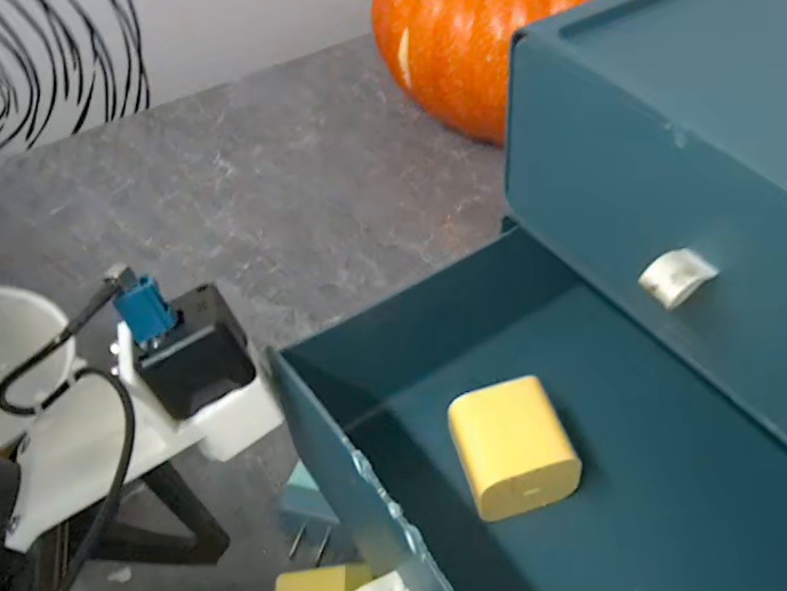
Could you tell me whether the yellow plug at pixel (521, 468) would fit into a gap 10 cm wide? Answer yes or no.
yes
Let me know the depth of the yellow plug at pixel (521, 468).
29 cm
